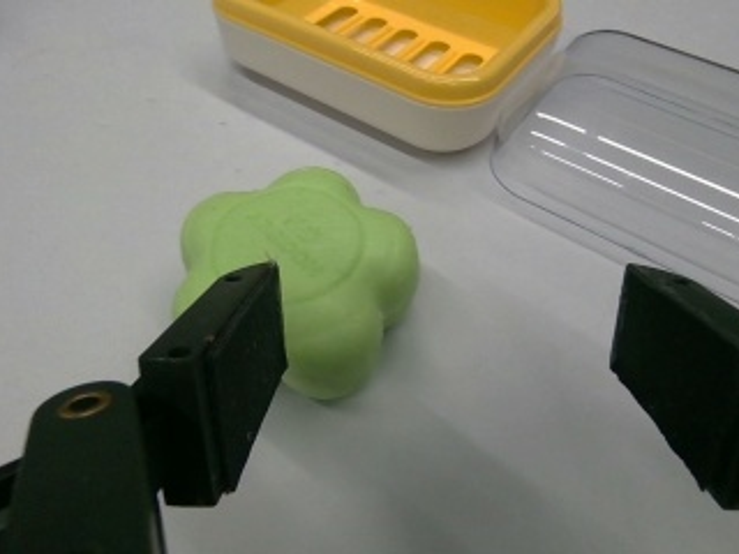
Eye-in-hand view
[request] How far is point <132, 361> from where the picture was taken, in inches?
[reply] 5.9 in
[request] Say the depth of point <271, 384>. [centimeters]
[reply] 8.9 cm
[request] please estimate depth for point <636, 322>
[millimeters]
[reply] 86 mm
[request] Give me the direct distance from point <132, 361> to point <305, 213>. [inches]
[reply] 2.7 in
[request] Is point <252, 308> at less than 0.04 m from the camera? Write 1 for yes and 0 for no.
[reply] 0
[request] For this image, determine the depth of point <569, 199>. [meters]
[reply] 0.181 m
